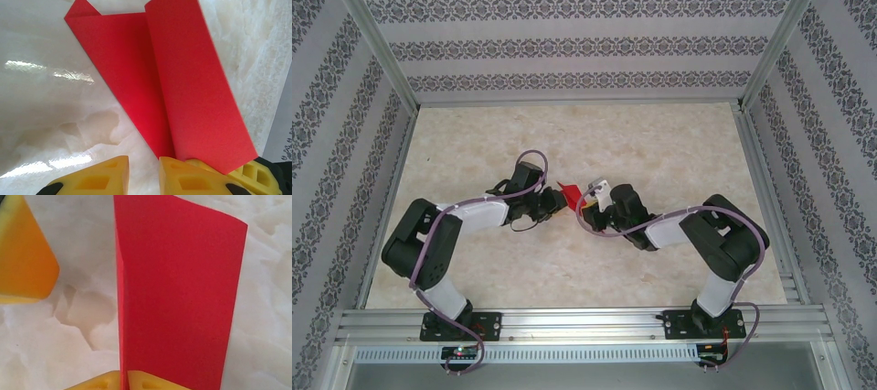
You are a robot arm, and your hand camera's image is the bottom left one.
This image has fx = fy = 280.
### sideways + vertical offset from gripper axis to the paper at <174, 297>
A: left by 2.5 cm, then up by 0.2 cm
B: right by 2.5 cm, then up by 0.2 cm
B

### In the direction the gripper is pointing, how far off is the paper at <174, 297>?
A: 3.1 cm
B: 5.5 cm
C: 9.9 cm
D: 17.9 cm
B

